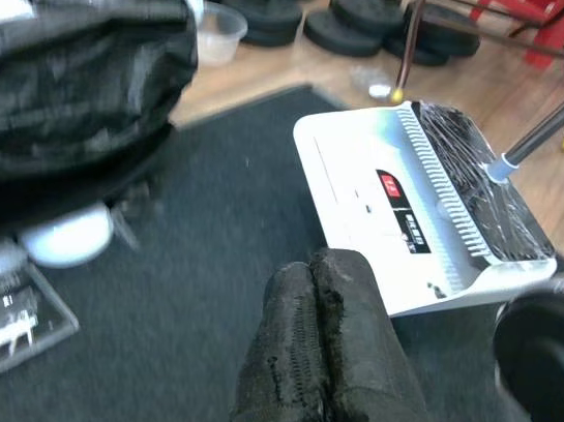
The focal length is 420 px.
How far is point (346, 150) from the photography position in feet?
1.652

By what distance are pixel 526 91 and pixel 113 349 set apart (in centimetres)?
116.6

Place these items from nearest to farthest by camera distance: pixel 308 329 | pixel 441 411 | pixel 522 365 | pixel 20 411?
pixel 308 329 < pixel 522 365 < pixel 20 411 < pixel 441 411

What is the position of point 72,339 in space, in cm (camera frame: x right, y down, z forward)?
(-20.8, 12.8, 42.4)

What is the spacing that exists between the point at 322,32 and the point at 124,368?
0.861m

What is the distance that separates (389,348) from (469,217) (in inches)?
14.54

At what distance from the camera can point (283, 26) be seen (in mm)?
938

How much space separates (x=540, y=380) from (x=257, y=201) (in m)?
0.423

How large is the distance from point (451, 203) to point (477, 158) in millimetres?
78

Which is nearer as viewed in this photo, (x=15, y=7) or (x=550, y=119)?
(x=550, y=119)

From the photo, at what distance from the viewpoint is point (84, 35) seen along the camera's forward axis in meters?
0.427

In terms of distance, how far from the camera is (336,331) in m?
0.066

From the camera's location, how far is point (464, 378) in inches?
19.01

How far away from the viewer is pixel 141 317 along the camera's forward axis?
0.453 metres

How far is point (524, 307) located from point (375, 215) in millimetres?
228

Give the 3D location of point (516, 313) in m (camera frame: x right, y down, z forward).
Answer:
(0.142, 0.062, 0.253)

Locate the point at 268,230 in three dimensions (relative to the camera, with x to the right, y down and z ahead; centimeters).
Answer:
(-1.8, 2.5, 57.0)

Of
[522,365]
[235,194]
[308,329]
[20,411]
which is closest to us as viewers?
[308,329]

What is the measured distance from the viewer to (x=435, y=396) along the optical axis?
0.460 m

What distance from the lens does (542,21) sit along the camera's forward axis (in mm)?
1155

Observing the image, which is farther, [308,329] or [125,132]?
[125,132]

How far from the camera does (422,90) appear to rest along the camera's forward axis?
38.63 inches

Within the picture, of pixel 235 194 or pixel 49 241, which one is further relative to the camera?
pixel 235 194
